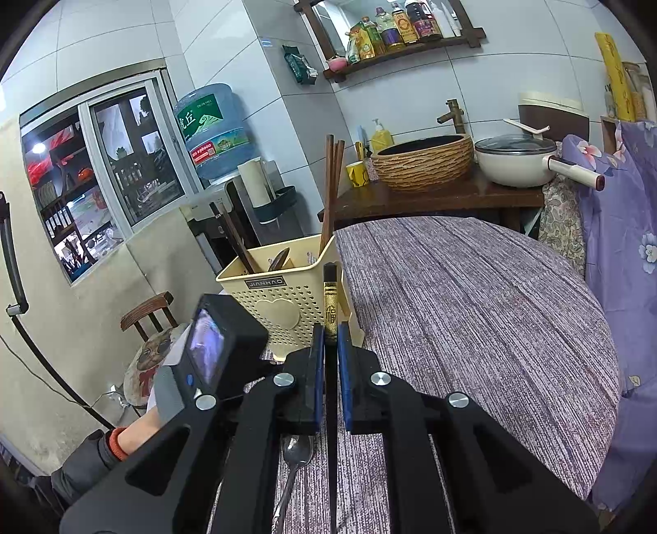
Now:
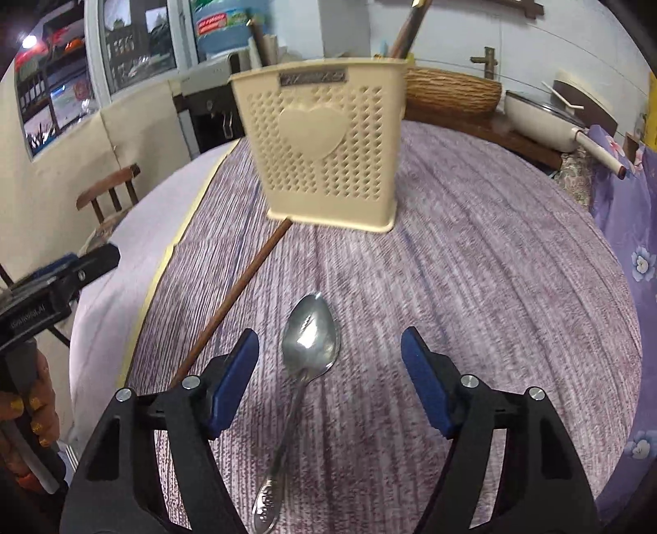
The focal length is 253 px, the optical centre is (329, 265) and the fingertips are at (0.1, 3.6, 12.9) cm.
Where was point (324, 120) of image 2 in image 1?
[283, 307]
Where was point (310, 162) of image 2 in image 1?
[286, 330]
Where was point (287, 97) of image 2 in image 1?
[255, 294]
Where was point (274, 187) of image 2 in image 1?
[271, 343]
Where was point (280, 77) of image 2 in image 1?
[246, 283]
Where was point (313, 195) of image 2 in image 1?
[296, 346]
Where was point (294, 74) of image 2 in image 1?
[254, 280]
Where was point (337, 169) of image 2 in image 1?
[304, 332]
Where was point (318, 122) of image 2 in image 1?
[280, 308]
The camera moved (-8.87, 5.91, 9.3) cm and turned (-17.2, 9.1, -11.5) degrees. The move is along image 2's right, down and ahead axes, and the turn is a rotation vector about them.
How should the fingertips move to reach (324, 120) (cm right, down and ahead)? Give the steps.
In image 1: (283, 307)
Lens distortion: too large to triangulate
Depth by eye ≈ 16.7 cm
Right of the camera ≈ -0.4 cm
Down from the camera ≈ -10.8 cm
From the fingertips = (right, down, depth) − fingertips = (-0.4, -10.8, 16.7) − (0.1, 3.6, 12.9) = (-0.5, -14.4, 3.8) cm
If I closed now, would that point be between the fingertips? no
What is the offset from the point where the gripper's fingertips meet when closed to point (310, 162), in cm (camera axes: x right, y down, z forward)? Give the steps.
In image 1: (286, 330)
Lens distortion: too large to triangulate
Depth by eye ≈ 20.3 cm
Right of the camera ≈ -1.6 cm
Down from the camera ≈ -8.7 cm
From the fingertips = (right, down, depth) − fingertips = (-1.6, -8.7, 20.3) − (0.1, 3.6, 12.9) = (-1.7, -12.3, 7.4) cm
If I closed now, would that point be between the fingertips? no
